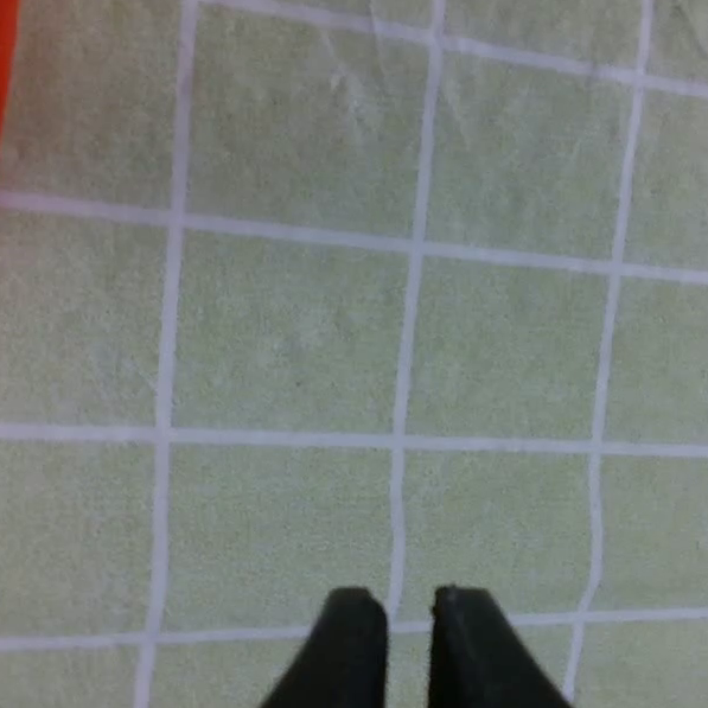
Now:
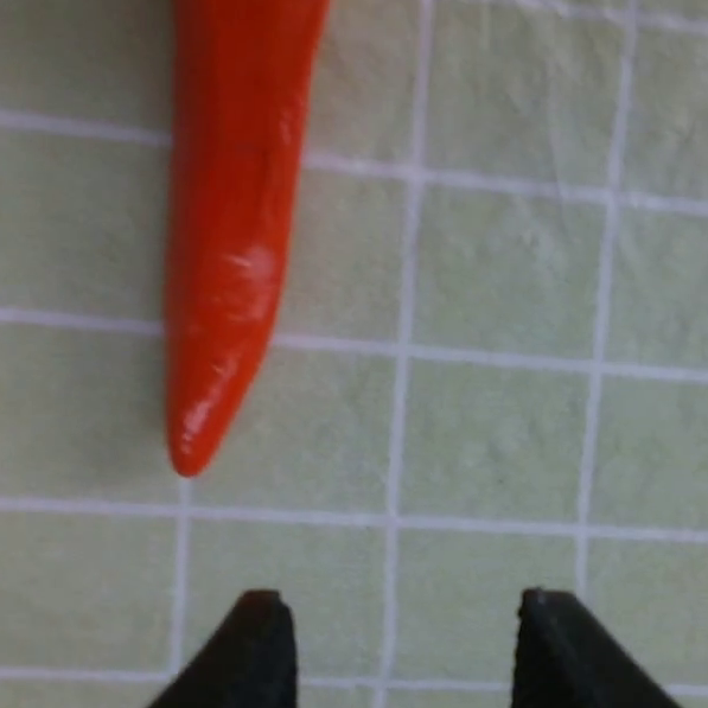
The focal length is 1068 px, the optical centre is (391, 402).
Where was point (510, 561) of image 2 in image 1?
[312, 480]
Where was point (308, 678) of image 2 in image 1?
[54, 639]
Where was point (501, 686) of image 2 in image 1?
[300, 631]
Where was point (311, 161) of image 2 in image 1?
out of view
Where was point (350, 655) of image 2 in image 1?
[106, 605]
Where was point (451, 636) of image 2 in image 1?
[243, 573]
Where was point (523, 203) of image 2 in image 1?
[325, 36]
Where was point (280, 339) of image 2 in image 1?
[5, 198]
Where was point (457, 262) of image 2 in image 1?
[242, 108]
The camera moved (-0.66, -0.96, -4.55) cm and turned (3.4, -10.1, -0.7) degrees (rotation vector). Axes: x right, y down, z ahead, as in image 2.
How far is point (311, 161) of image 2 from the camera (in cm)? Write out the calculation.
Same point in image 1: out of view, so can't triangulate
Depth by eye ≈ 23.3 cm
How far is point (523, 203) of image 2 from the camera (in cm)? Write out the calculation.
Same point in image 1: (325, 36)
Lens distortion: small
With the camera's turn undone = (325, 36) rotated by (-3.4, 10.1, 0.7) degrees = (517, 104)
Parallax in y = 104 - 203 = -99 px
Pixels from centre = 104 - 402 = -298 px
Depth = (focal length × move down - pixels from centre × move ahead) / parallax = (1068 × (-0.96) - (-298) × (-4.55)) / (-99) = (-1025.28 - 1355.9) / (-99) = -2381.18 / (-99) = 24.1 cm
